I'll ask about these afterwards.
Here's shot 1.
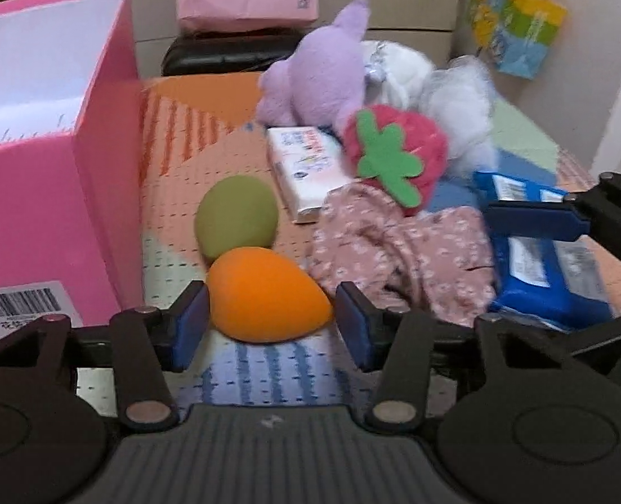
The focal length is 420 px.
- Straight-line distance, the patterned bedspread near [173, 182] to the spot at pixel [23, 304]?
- 15.0 cm
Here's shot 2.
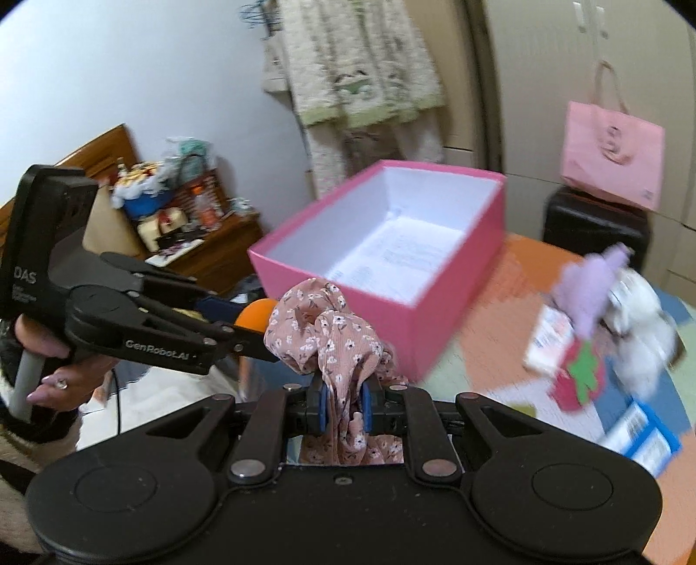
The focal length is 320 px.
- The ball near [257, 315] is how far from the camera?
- 22.0 cm
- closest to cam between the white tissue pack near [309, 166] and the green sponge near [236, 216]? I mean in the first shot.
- the green sponge
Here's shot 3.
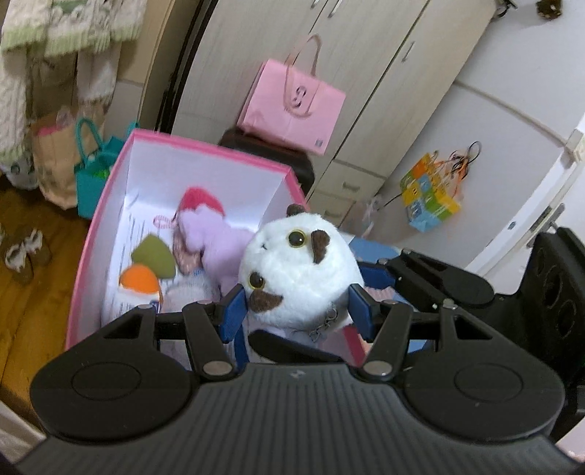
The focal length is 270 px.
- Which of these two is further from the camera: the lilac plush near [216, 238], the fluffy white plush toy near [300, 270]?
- the lilac plush
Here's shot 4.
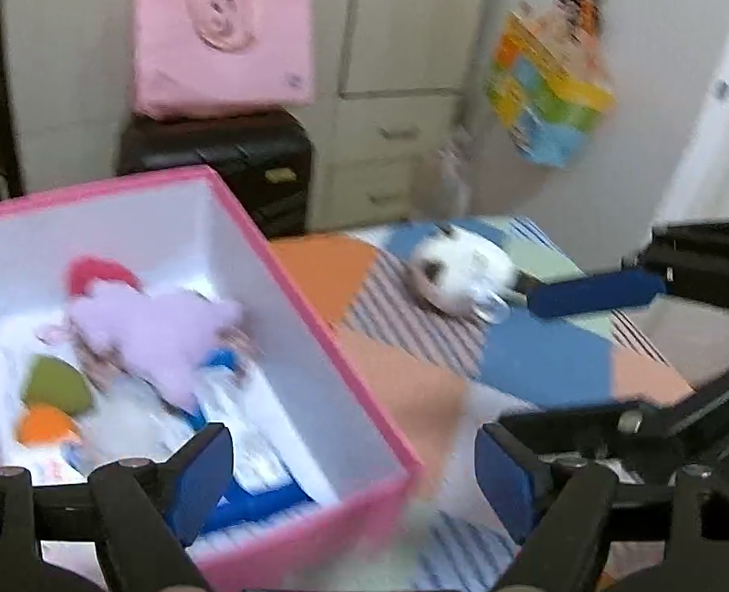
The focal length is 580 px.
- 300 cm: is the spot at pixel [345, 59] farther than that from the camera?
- no
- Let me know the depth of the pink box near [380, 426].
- 27.4 cm
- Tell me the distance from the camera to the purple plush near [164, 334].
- 33.9 cm
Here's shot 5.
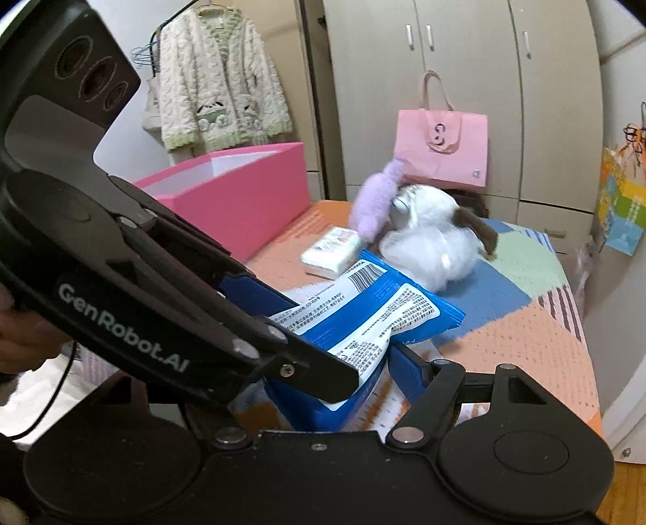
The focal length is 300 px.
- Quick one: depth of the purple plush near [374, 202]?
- 30.7 cm
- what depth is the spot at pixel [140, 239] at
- 8.1 cm
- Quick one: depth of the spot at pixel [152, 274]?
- 6.6 cm
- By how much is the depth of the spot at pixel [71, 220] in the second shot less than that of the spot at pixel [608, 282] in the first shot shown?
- 6.6 cm
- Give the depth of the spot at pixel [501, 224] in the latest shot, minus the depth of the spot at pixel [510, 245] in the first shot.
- 17.9 cm
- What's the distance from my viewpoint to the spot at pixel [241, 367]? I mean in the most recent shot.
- 6.8 cm
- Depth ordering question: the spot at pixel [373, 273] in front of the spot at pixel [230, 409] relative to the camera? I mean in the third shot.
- no
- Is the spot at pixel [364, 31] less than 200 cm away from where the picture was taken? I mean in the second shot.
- yes
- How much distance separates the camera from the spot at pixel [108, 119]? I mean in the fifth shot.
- 10.9 cm
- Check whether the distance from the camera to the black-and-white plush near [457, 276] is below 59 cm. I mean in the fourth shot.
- yes
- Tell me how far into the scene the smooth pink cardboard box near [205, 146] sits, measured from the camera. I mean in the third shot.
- 29.3 cm
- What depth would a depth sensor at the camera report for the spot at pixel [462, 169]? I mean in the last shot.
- 81.8 cm
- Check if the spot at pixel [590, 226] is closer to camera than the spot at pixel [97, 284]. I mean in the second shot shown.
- no
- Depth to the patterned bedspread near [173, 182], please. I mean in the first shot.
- 25.9 cm
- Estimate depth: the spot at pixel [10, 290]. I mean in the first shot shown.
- 11.8 cm
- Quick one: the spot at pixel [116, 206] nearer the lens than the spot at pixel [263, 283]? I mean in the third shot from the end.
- no
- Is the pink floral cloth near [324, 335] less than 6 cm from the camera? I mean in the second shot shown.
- no
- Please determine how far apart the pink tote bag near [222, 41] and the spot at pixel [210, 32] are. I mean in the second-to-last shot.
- 2.6 cm
